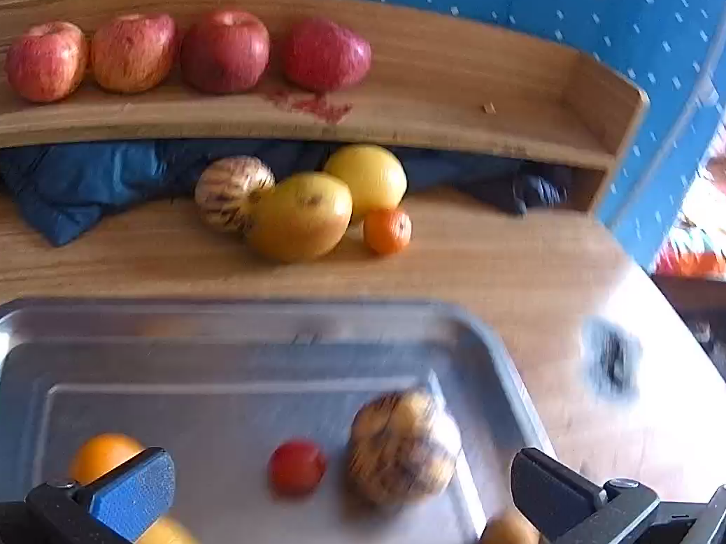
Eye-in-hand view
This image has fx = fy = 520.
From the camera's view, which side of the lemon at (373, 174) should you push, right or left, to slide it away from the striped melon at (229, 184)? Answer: left
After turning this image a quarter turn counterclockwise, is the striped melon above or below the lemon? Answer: below
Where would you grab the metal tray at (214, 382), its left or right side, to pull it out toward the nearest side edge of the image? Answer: left
